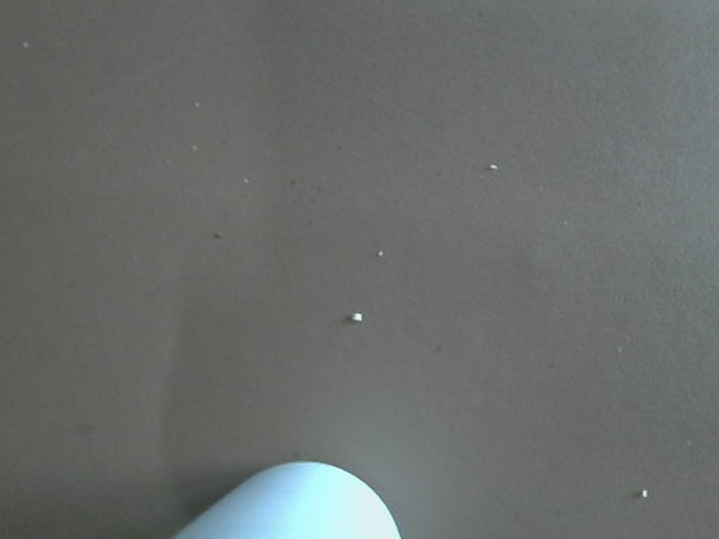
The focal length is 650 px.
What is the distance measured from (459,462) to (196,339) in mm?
89

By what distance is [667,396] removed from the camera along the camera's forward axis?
0.193 meters

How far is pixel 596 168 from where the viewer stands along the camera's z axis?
19.2cm

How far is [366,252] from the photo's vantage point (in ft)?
0.645

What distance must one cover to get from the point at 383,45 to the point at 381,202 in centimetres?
4.7

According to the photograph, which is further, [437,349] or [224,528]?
[437,349]

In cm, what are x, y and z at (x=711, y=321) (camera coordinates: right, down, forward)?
(10.5, 1.5, 19.2)

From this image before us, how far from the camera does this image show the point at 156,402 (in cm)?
20.1

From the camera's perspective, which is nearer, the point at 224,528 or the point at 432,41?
the point at 224,528

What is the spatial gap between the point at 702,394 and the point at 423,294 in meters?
0.089

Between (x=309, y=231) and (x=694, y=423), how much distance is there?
13.0 centimetres

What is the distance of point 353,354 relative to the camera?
19.7cm

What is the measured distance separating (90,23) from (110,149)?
3.9cm

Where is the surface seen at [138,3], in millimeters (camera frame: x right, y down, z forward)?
(-67, -81, 198)

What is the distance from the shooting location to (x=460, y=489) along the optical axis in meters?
0.197

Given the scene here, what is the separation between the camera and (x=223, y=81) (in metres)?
0.197

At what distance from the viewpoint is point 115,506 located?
20.2 centimetres

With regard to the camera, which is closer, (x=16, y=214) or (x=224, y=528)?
(x=224, y=528)

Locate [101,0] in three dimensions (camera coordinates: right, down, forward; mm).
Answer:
(-78, -82, 198)

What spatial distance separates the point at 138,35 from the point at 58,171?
48 millimetres

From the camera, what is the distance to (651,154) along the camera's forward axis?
0.192 meters
